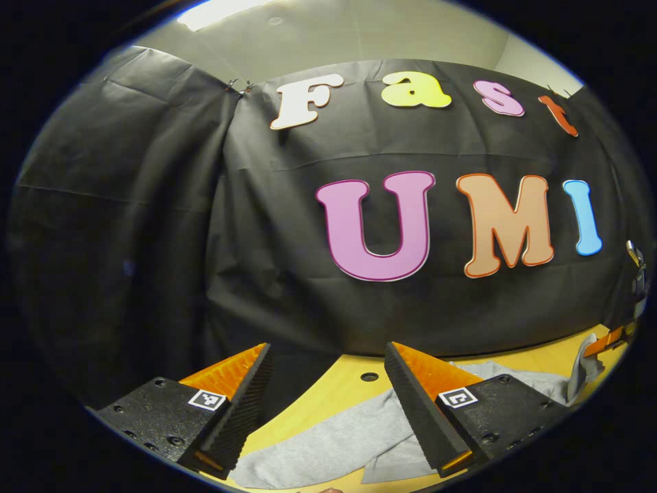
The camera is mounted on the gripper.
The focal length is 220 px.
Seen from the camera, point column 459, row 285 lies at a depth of 487 mm.
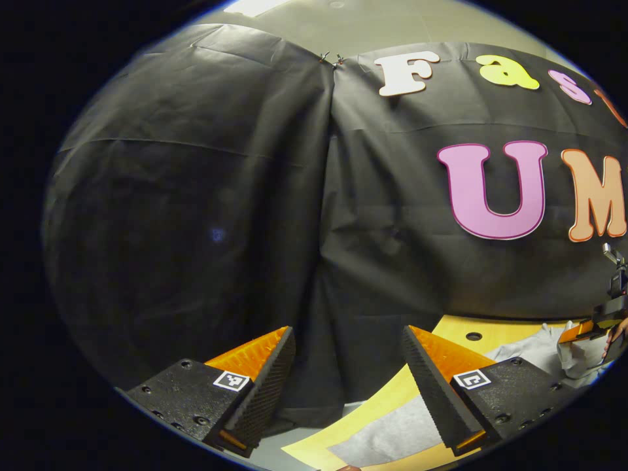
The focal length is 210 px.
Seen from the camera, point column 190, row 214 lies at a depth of 363 mm.
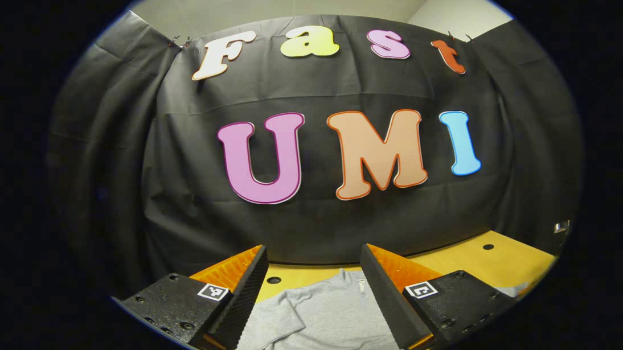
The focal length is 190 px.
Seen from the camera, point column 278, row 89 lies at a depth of 555 mm.
